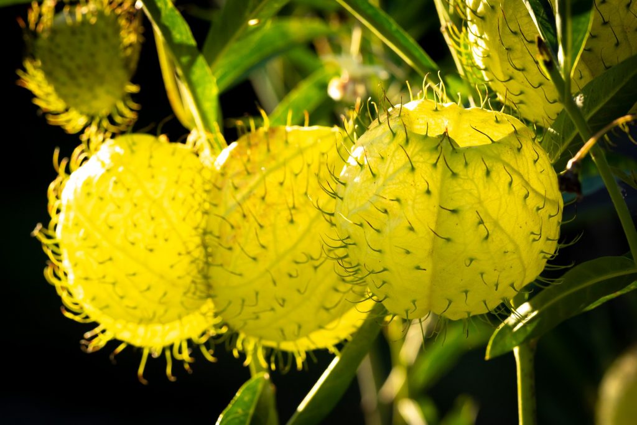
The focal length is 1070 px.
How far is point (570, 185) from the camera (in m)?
0.224
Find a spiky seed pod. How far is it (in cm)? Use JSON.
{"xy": [134, 247], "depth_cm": 26.9}
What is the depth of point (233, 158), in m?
0.269
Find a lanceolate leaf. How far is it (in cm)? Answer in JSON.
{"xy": [266, 47], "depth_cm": 39.1}
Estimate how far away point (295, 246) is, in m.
0.259
